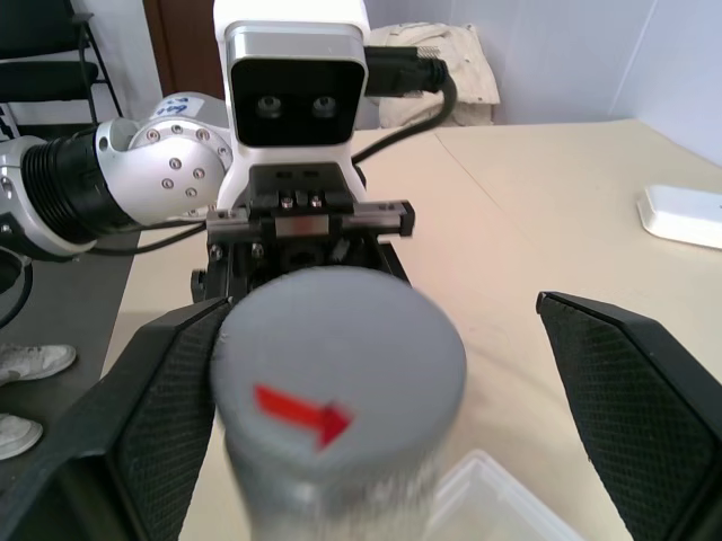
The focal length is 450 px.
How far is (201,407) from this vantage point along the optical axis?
0.075 metres

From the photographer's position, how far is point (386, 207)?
6.22 inches

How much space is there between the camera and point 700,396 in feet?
0.201

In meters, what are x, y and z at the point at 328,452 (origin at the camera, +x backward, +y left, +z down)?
(-0.068, 0.004, 0.028)

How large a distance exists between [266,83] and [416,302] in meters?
0.079

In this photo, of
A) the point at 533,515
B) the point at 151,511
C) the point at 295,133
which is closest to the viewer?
the point at 151,511

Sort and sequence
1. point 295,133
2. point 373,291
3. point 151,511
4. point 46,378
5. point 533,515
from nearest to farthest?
1. point 151,511
2. point 373,291
3. point 295,133
4. point 533,515
5. point 46,378

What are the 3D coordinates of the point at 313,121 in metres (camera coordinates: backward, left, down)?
(-0.148, 0.013, -0.049)

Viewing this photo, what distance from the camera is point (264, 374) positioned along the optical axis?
79 millimetres

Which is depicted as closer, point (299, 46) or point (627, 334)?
point (627, 334)

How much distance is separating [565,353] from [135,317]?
33.4cm

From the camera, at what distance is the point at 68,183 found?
0.227m

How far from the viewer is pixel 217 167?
0.230 metres

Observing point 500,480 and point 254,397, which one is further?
point 500,480

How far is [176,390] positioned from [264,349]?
1.8cm

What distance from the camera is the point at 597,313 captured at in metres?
0.081

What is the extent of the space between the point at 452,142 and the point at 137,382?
62.5cm

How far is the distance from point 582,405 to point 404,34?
1.246 metres

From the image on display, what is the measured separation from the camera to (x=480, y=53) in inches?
43.17

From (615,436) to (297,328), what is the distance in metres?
0.059

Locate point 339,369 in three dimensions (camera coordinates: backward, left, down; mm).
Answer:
(-79, 3, 18)

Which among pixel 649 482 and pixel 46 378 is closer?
pixel 649 482

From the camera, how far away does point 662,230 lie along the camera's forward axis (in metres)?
0.468
